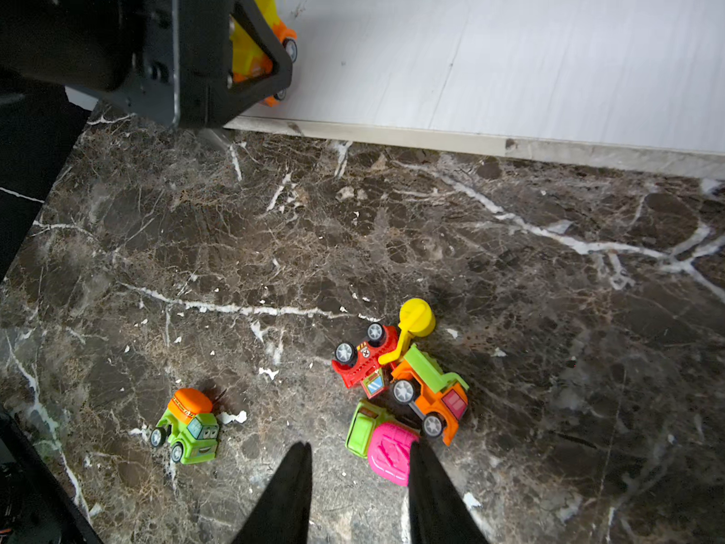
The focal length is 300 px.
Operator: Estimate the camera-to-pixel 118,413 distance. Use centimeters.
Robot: 28.1 cm
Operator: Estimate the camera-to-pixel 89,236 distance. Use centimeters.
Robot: 38.0 cm
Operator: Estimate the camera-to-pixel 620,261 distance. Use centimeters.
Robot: 18.1 cm
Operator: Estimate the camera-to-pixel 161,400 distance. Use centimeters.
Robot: 26.7 cm
